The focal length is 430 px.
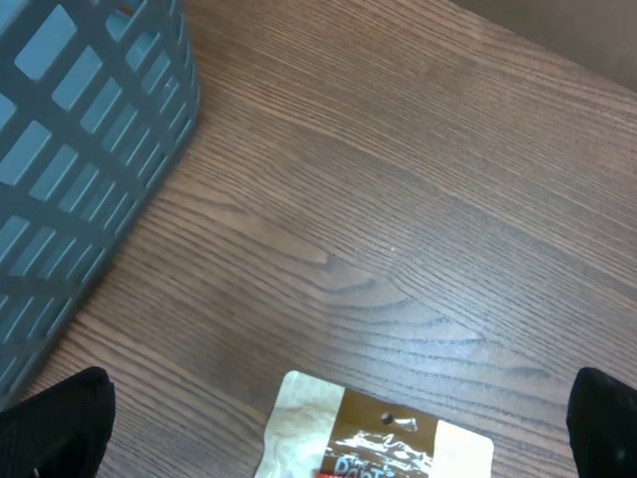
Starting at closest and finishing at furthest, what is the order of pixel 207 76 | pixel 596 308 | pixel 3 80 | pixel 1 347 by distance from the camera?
pixel 3 80
pixel 1 347
pixel 596 308
pixel 207 76

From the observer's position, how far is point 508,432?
304mm

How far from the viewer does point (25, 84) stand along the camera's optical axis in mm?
161

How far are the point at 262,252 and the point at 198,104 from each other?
119mm

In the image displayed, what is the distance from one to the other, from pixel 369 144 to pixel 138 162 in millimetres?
174

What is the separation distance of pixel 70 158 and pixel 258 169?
15.5cm

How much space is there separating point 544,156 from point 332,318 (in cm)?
22.0

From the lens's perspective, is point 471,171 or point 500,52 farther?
point 500,52

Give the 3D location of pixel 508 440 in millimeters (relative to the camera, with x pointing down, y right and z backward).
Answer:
(145, 137, -303)

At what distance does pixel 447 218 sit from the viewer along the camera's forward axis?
1.105 ft

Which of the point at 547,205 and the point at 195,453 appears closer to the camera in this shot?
the point at 195,453

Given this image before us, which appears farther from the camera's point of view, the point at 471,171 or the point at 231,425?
the point at 471,171

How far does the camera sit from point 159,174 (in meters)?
0.31

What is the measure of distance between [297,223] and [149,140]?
12.0 centimetres

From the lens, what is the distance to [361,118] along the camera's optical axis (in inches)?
13.92

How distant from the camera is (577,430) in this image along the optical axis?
0.09 metres

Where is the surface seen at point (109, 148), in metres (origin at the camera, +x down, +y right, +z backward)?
(-0.048, -0.110, -0.232)

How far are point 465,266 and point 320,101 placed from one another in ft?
0.58

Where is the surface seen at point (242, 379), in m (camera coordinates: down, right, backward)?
(0.100, -0.054, -0.309)

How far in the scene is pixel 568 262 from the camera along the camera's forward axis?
13.04 inches

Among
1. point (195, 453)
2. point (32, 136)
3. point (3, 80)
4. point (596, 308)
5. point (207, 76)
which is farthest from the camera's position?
point (207, 76)

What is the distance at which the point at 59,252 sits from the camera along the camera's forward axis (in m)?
0.23

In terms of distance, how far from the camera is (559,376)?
0.31 m
